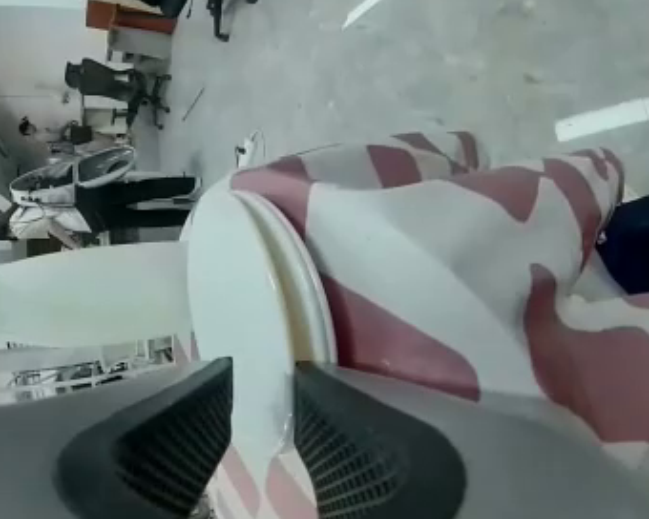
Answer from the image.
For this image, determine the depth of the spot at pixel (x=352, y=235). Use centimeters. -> It's 10.9 centimeters away.
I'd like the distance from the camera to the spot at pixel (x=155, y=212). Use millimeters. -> Its depth is about 1887 millimeters.
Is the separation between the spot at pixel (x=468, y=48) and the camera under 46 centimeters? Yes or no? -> no
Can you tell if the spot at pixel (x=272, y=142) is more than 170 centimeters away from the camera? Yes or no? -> no
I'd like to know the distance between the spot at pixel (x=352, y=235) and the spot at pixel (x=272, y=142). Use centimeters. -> About 128.7 centimeters apart.
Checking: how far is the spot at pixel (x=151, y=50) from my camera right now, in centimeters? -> Close to 222.7 centimeters.
